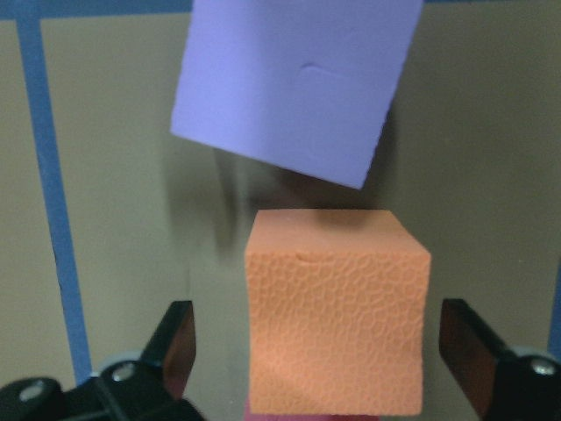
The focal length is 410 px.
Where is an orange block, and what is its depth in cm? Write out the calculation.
Location: (337, 278)
Edges: (250, 312), (422, 312)
Size in the image = 422 − 250 = 172 px
Physical size ≈ 5.6 cm
Distance = focal length × physical size / size in the image = 410 × 5.6 / 172 = 13.3 cm
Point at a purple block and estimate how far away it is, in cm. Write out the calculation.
Location: (289, 81)
Edges: (188, 36), (393, 95)
Size in the image = √((393 − 188)² + (95 − 36)²) = 213 px
Physical size ≈ 5.9 cm
Distance = focal length × physical size / size in the image = 410 × 5.9 / 213 = 11.4 cm
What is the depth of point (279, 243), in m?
0.138
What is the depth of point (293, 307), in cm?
13.4
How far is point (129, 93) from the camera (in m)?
0.178
